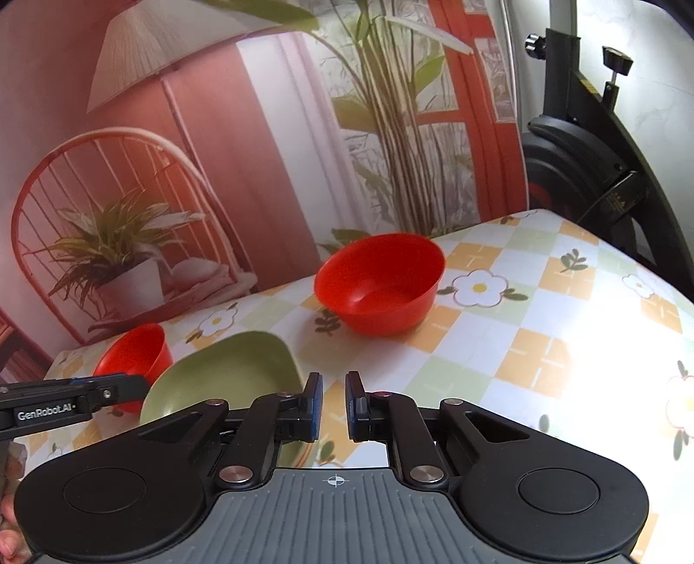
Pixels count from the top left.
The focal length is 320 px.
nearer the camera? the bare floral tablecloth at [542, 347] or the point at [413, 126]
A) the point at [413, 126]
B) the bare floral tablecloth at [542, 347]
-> B) the bare floral tablecloth at [542, 347]
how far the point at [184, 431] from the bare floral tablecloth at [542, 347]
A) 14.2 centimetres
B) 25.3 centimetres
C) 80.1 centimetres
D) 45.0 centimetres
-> B) 25.3 centimetres
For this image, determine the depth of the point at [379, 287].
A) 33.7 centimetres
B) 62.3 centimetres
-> A) 33.7 centimetres
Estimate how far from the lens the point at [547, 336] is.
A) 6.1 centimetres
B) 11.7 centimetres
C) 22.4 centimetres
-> C) 22.4 centimetres
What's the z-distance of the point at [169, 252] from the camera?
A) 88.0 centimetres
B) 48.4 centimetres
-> B) 48.4 centimetres
